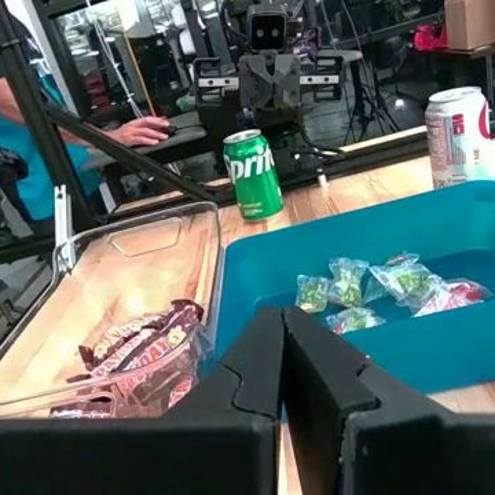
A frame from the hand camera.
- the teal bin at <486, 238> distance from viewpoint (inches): 16.6
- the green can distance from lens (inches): 24.0
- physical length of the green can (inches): 4.9
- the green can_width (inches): 2.4
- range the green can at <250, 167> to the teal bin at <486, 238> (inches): 12.1
